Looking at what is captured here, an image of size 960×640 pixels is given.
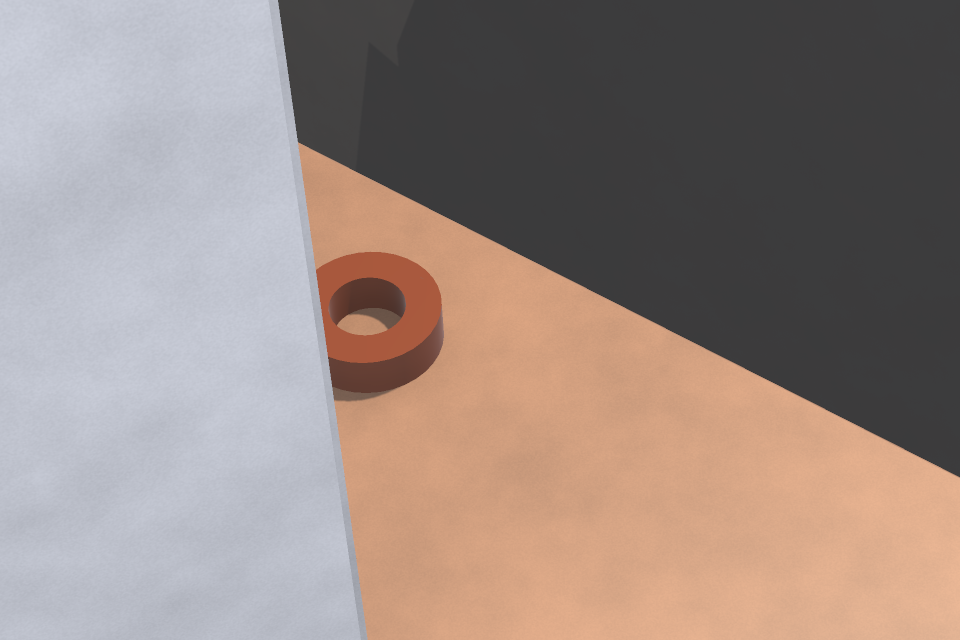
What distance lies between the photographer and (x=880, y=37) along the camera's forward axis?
1.172m

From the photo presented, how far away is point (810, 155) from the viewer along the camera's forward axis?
126.9 centimetres

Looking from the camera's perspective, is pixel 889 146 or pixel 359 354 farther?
pixel 889 146

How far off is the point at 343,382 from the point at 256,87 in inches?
16.60

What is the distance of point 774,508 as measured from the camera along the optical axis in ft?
2.684

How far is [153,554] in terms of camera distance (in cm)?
54.5

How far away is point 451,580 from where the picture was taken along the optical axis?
2.630 feet

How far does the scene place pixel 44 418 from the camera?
493mm

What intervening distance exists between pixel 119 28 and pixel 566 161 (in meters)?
1.008

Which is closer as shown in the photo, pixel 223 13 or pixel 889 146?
pixel 223 13

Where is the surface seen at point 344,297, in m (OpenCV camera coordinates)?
(-0.057, -0.009, 0.884)

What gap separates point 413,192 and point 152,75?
44.32 inches

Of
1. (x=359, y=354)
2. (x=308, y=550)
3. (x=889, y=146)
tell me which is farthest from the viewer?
(x=889, y=146)

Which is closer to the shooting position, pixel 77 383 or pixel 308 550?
pixel 77 383

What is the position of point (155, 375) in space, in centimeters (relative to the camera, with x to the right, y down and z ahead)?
(-7.6, 1.3, 49.7)

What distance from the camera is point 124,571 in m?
0.545

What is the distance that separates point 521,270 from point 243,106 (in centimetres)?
46.3

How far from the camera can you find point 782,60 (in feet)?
4.040

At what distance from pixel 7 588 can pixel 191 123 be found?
150 mm

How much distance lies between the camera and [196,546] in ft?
1.802

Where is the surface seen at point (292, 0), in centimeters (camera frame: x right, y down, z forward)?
(-13.3, -22.7, 149.6)

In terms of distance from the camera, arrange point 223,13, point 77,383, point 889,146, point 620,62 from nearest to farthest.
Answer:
point 223,13
point 77,383
point 889,146
point 620,62

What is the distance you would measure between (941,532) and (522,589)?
0.532 ft
